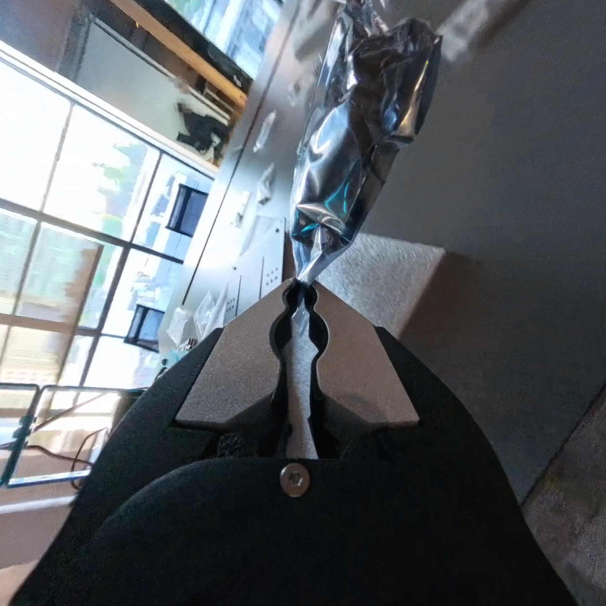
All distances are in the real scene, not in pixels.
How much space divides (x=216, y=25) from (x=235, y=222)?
3907 millimetres

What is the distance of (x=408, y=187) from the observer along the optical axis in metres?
0.164

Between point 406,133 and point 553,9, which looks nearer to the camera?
point 406,133

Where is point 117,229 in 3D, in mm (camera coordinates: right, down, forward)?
(-2175, -866, 2987)

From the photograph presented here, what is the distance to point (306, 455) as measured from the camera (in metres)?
0.165

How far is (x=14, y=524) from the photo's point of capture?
3243mm

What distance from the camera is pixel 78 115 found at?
2.524m

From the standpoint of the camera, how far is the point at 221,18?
9.299 feet

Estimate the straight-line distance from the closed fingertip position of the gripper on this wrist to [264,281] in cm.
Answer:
12.0

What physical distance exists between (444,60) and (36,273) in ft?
13.009

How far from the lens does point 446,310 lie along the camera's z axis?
12.5 cm

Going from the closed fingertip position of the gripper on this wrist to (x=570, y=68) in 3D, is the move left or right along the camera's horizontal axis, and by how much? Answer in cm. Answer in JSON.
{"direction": "right", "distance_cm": 11.9}

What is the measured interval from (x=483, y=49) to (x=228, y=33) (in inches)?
162.87

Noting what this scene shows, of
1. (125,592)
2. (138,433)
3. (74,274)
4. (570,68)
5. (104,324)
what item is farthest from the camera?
(104,324)

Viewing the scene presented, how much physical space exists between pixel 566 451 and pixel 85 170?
3.815 meters

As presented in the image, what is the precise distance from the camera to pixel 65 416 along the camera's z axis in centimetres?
264.2

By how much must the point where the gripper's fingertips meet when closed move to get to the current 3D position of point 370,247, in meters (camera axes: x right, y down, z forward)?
(0.046, -0.023, 0.020)

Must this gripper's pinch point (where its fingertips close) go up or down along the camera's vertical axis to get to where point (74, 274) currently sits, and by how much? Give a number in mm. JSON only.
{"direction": "up", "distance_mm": 315}

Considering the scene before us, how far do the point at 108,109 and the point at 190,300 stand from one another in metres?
2.920

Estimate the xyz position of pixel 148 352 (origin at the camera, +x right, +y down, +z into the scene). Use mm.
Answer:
(-2216, 706, 3655)

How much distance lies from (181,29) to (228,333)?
161.77 inches

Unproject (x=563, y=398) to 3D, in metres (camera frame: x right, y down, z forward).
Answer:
(0.090, 0.033, 0.088)

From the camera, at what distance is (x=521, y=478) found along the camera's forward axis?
9.0 cm

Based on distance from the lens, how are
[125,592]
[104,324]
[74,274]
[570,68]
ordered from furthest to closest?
1. [104,324]
2. [74,274]
3. [570,68]
4. [125,592]

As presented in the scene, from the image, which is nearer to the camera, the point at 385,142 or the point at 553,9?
the point at 385,142

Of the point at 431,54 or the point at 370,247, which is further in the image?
the point at 370,247

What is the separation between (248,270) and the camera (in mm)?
307
